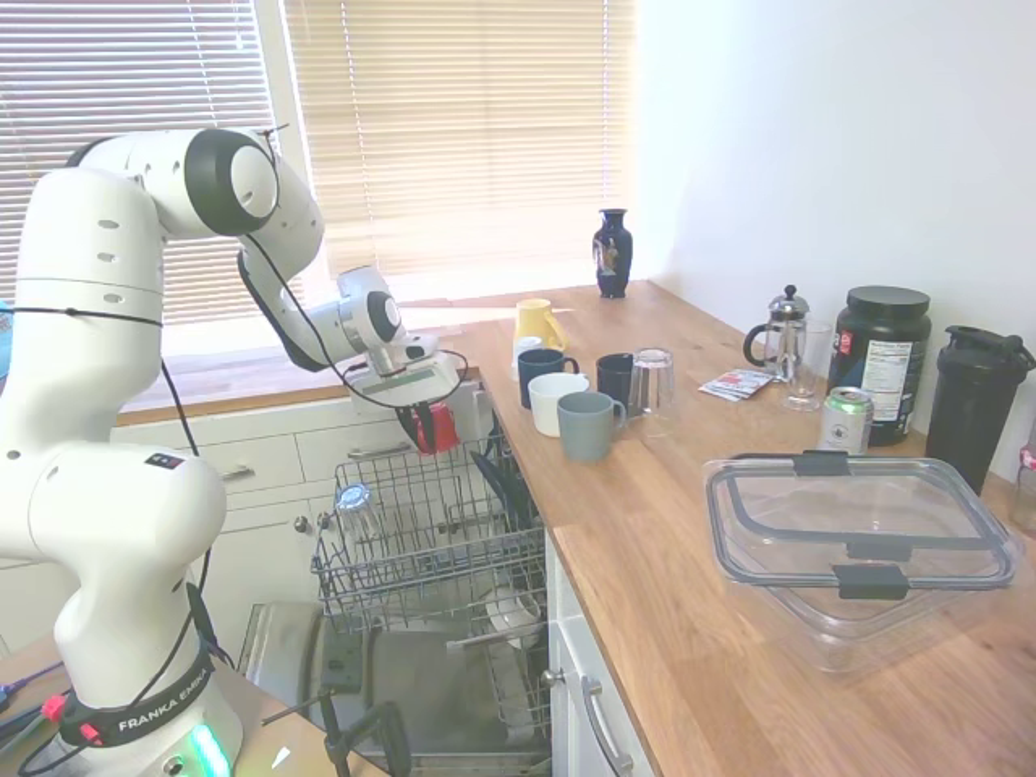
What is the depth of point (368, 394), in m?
1.149
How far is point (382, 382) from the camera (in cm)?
113.9
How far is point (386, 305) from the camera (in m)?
1.008
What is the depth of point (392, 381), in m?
1.135
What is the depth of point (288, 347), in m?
0.979
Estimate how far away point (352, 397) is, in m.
1.156
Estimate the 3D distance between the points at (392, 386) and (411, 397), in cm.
4.0
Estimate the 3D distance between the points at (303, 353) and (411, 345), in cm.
18.3
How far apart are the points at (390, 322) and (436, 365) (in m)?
0.128
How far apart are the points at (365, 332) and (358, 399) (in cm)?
20.7
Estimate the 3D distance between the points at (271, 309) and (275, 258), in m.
0.127
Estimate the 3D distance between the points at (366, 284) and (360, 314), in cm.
7.8
